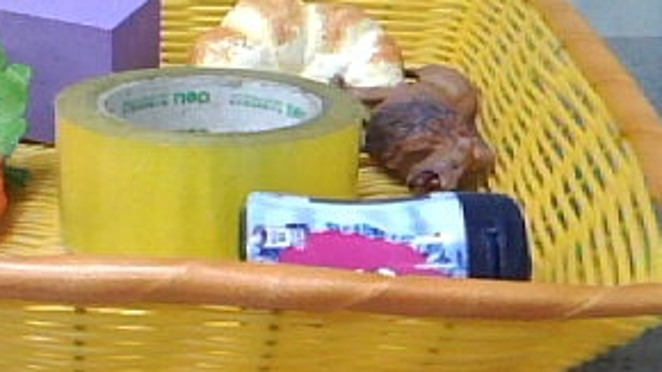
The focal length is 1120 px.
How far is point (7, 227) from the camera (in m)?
0.427
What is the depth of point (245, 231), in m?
0.306
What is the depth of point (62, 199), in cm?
40.0
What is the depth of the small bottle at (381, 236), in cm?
30.5
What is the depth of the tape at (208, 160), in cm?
38.1
